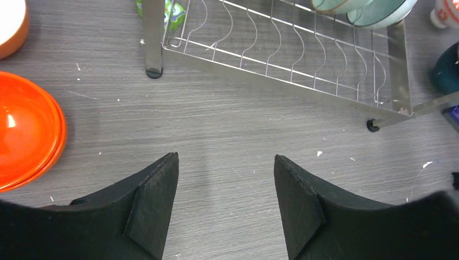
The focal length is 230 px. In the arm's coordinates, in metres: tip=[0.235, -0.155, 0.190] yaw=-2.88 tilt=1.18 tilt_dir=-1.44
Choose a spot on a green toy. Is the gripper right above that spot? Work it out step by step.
Green toy: at (179, 12)
Where the gripper would land: (188, 181)
Error right in the image ≈ -0.030 m
Error up in the image ≈ 0.241 m
Image right, in the arm's axes = (cos(yaw), sin(yaw)) = (cos(-2.88), sin(-2.88)) = (-0.966, -0.259)
Image up, in the arm's axes = (-sin(yaw), cos(yaw)) = (0.259, -0.966)
Move = error right × image right + error up × image up = -0.030 × (-0.966, -0.259) + 0.241 × (0.259, -0.966) = (0.091, -0.225) m
New position = tip + move = (0.235, -0.155) + (0.091, -0.225) = (0.326, -0.380) m
Distance to move = √(0.091² + (-0.225)²) = 0.243 m
Lined up (within 0.02 m)? 0.243 ≥ 0.02, so no
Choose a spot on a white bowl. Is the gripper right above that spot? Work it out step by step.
White bowl: at (385, 12)
Where the gripper would land: (188, 181)
Error right in the image ≈ 0.273 m
Error up in the image ≈ 0.252 m
Image right, in the arm's axes = (cos(yaw), sin(yaw)) = (cos(-2.88), sin(-2.88)) = (-0.966, -0.259)
Image up, in the arm's axes = (-sin(yaw), cos(yaw)) = (0.259, -0.966)
Move = error right × image right + error up × image up = 0.273 × (-0.966, -0.259) + 0.252 × (0.259, -0.966) = (-0.198, -0.314) m
New position = tip + move = (0.235, -0.155) + (-0.198, -0.314) = (0.037, -0.469) m
Distance to move = √((-0.198)² + (-0.314)²) = 0.371 m
Lined up (within 0.02 m)? 0.371 ≥ 0.02, so no
